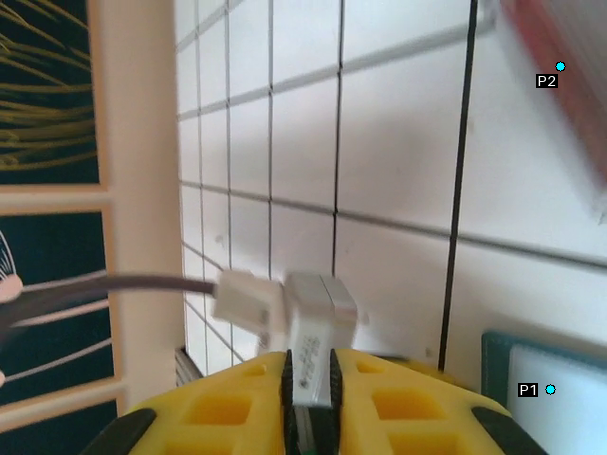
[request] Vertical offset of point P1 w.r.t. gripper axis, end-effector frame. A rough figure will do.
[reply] Down by 0.06 m
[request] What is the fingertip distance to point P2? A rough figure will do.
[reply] 0.15 m
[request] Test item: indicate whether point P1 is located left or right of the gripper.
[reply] Right
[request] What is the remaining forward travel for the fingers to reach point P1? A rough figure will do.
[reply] 0.05 m
